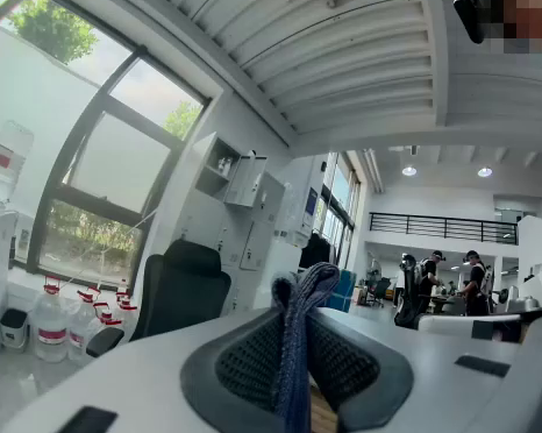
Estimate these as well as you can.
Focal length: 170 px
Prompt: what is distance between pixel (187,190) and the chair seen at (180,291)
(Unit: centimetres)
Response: 65.8 centimetres

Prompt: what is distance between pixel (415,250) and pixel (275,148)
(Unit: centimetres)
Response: 714.9 centimetres

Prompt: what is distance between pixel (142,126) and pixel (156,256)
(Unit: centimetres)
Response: 132.7 centimetres

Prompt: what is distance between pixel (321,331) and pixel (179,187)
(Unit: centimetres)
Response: 146.5 centimetres

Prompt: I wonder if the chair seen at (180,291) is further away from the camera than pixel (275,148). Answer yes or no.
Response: no

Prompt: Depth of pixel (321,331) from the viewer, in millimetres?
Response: 78 millimetres

